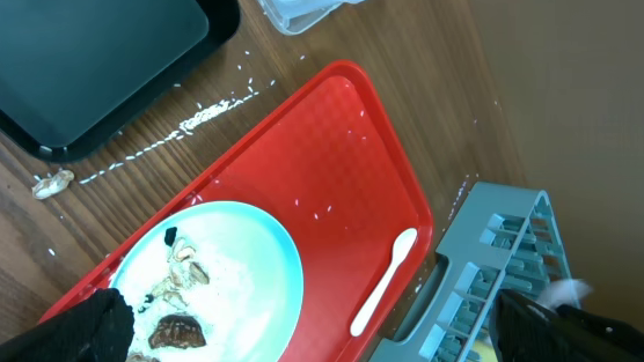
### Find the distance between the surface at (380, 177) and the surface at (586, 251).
about 61.1 cm

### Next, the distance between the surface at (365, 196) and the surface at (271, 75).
about 18.5 cm

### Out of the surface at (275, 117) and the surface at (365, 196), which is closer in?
the surface at (275, 117)

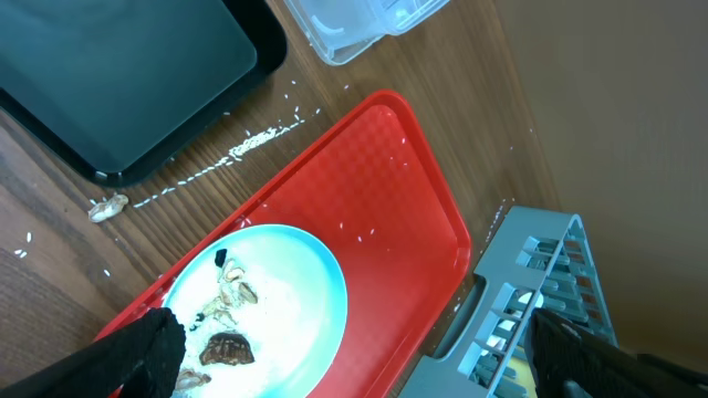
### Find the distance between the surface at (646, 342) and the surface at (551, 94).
about 71.0 cm

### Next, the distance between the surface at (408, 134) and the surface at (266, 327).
about 27.6 cm

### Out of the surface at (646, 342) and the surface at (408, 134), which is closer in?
the surface at (408, 134)

